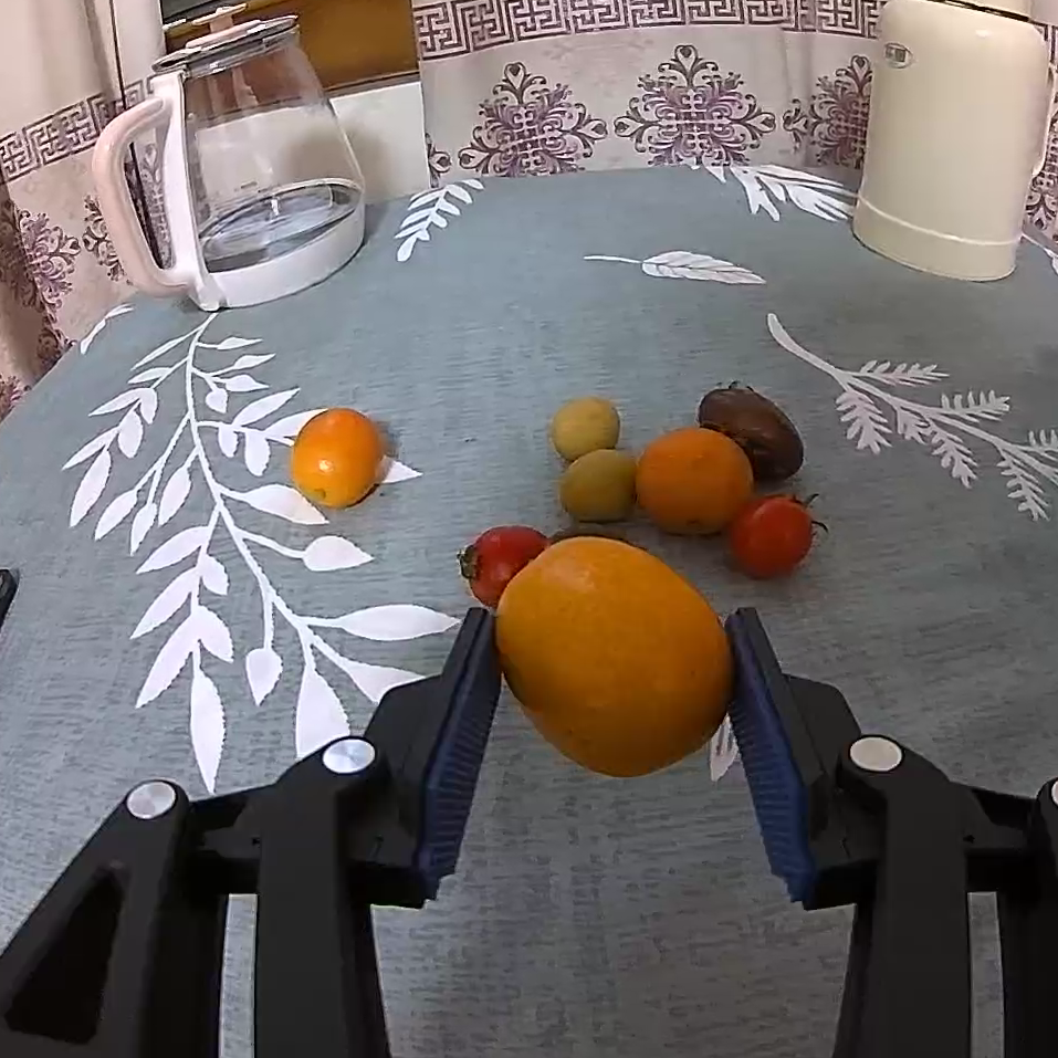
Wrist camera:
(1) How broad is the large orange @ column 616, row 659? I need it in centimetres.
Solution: 4.2 centimeters
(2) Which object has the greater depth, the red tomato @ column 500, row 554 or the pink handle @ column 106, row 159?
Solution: the pink handle
